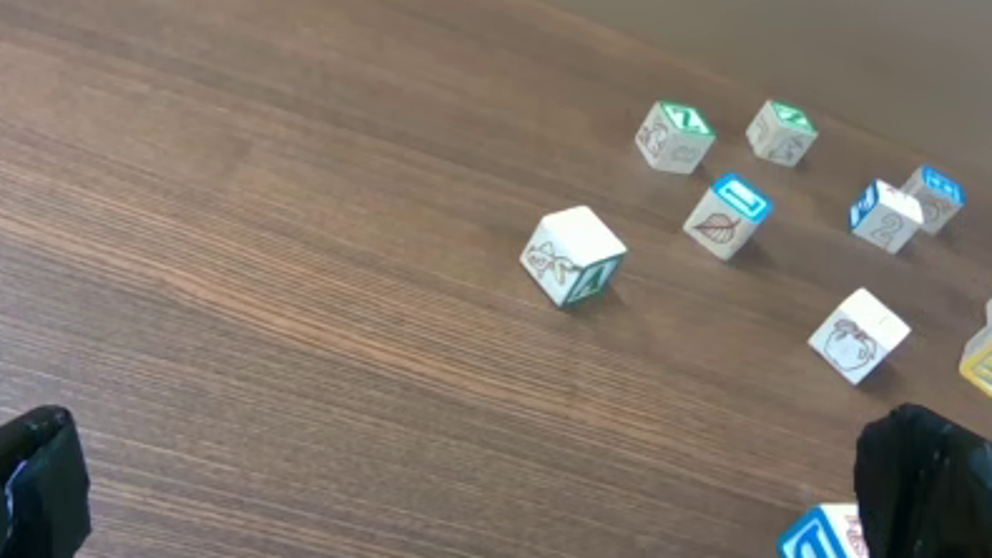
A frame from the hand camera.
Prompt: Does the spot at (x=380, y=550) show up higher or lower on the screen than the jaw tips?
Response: Lower.

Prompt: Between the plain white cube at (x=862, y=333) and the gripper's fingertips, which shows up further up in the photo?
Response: The plain white cube at (x=862, y=333).

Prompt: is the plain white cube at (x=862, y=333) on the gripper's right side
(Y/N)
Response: Y.

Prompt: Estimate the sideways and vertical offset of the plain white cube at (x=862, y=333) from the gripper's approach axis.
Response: Right 18.1 cm, then down 17.5 cm.

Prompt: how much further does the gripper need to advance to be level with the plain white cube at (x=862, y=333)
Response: Around 24.5 cm.

